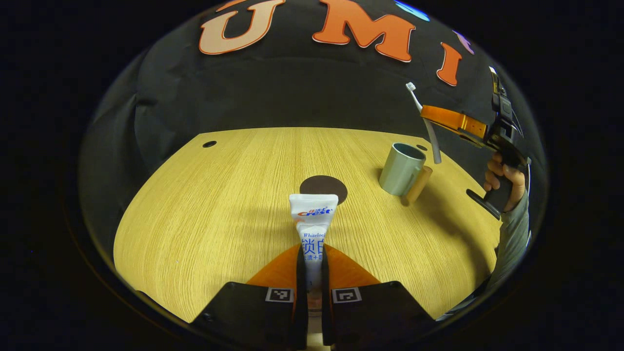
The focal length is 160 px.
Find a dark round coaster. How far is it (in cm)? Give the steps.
Position in the image: (319, 184)
Endpoints: (303, 181), (347, 194)
Apparent size = √((347 - 303)² + (194 - 181)²) = 46 px
Actual size ≈ 8.7 cm
Depth = focal length × actual size / apparent size = 160 × 8.7 / 46 = 30.3 cm
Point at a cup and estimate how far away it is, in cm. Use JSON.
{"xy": [406, 157], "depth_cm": 22.6}
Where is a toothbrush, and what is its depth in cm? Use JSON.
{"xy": [438, 160], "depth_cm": 17.2}
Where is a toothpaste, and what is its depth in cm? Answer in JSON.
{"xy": [313, 207], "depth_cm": 14.4}
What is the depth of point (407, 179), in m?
0.245
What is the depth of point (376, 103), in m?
0.578
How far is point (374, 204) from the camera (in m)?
0.255
